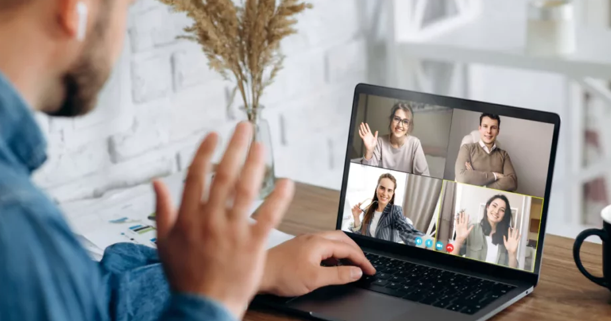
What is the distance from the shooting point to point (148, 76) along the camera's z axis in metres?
1.54

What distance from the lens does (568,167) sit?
9.01 ft

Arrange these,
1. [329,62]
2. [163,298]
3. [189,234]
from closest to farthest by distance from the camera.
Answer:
[189,234] < [163,298] < [329,62]

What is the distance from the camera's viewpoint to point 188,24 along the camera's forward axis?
161 centimetres

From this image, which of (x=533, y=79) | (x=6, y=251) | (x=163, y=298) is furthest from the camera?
(x=533, y=79)

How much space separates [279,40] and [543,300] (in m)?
0.66

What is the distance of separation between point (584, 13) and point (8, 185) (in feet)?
8.20

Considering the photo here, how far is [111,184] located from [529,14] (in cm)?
114

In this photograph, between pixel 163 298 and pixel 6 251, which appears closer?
pixel 6 251

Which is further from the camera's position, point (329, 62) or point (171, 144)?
point (329, 62)

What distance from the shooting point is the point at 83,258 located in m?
0.59

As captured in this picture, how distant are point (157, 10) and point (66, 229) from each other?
103cm

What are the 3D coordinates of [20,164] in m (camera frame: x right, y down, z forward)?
(-0.23, 0.00, 0.64)

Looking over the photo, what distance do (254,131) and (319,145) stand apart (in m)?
0.65

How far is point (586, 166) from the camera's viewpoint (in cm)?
284

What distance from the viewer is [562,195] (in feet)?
9.47

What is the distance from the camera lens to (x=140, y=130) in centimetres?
155

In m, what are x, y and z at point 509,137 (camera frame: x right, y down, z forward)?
(0.27, -0.03, 1.07)

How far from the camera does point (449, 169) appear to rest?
1105 millimetres

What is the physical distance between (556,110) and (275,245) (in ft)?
6.06

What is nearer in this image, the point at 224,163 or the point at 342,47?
the point at 224,163

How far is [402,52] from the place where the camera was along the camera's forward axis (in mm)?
2187

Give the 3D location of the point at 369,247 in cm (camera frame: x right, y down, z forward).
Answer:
(9, 13, 118)
